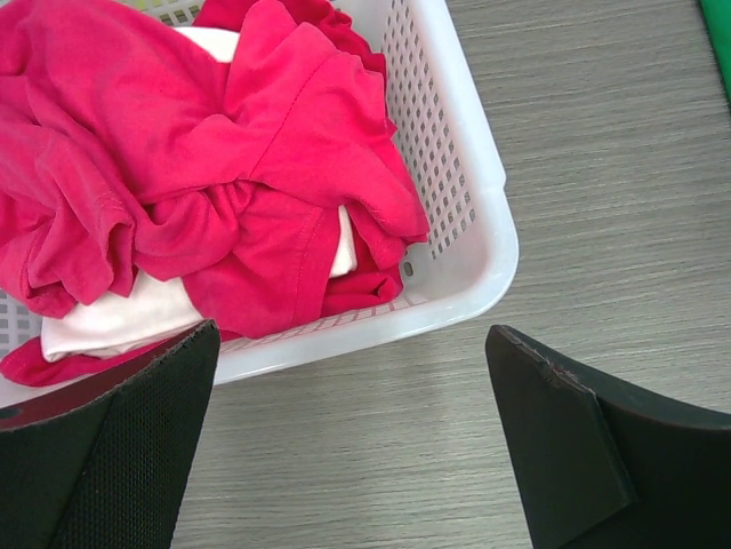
Question: Tell me the sideways distance I'd have to cover to line up with the basket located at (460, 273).
1. right: 5.7 centimetres
2. left: 5.7 centimetres
Answer: 1. right: 5.7 centimetres

